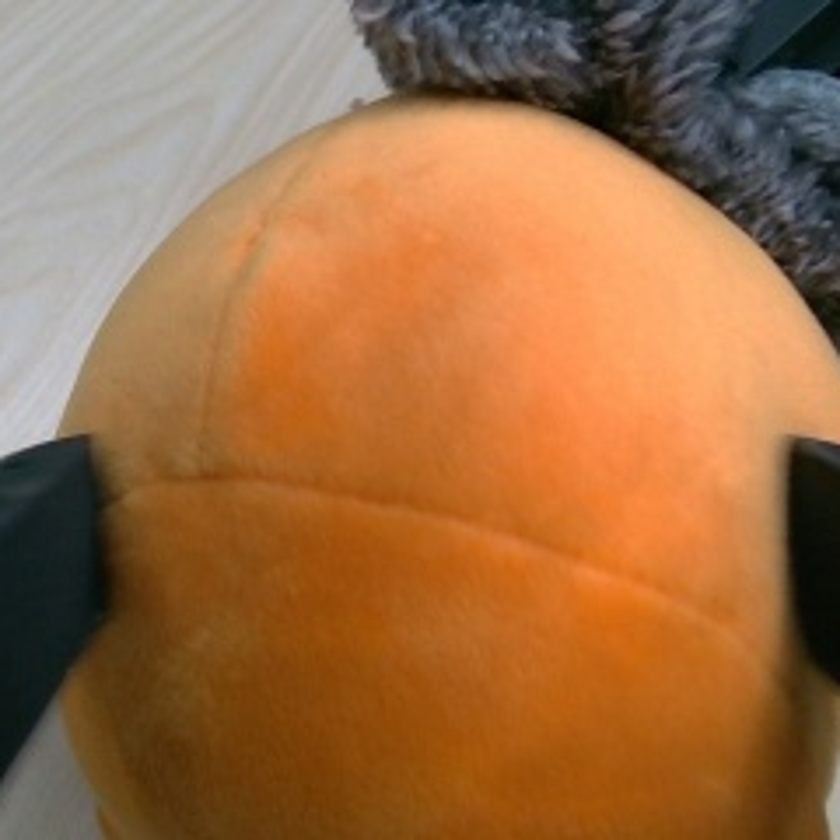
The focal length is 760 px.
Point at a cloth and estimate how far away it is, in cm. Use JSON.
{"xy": [747, 159], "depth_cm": 11.4}
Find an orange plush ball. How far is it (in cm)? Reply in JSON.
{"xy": [467, 383], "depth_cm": 7.6}
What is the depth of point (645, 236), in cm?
8.5
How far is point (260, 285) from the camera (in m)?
0.082
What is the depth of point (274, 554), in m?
0.078
